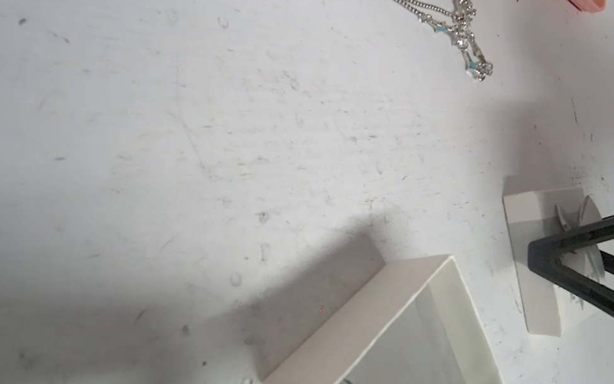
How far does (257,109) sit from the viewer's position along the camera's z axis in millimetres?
147

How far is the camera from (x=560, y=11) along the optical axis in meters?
0.36

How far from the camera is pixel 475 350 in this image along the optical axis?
0.16 m

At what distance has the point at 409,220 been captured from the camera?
0.606 feet

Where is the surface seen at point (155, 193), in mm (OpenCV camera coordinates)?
(-42, 1, 120)

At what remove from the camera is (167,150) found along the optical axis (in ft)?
0.41

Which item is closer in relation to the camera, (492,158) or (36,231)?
(36,231)

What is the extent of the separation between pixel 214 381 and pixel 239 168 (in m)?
0.06

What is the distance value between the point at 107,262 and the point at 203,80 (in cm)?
5.9

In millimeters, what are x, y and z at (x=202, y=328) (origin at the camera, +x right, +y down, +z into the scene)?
(-29, 36, 121)

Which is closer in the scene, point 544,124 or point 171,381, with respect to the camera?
point 171,381

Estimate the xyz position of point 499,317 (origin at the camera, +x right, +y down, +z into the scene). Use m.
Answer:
(0.101, 0.062, 0.216)

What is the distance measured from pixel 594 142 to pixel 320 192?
316 millimetres

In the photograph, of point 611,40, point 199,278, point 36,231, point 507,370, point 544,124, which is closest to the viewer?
point 36,231

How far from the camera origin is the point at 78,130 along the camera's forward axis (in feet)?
0.37

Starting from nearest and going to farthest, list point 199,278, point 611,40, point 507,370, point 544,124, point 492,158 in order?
point 199,278 < point 507,370 < point 492,158 < point 544,124 < point 611,40

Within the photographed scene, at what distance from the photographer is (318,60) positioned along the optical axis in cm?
17.0

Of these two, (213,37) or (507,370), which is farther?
(507,370)

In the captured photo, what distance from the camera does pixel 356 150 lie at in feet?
0.57

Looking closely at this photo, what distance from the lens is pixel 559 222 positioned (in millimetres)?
236

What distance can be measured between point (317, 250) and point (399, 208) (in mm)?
50

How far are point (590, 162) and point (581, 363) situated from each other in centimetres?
15.9

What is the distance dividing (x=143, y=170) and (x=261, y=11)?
72 millimetres
